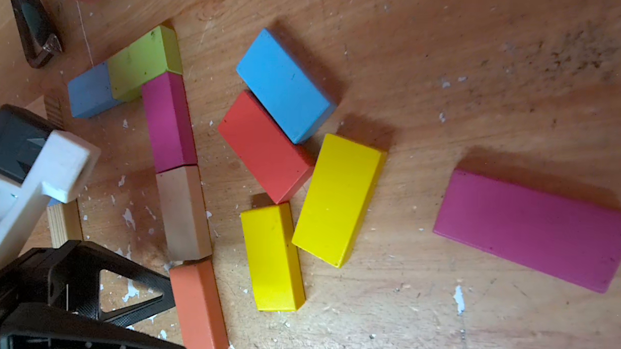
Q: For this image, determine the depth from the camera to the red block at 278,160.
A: About 0.194 meters.
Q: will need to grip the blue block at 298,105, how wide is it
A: About 0.028 meters.
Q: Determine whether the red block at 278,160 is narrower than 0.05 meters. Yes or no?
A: Yes.
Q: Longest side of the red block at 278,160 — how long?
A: About 0.063 meters.
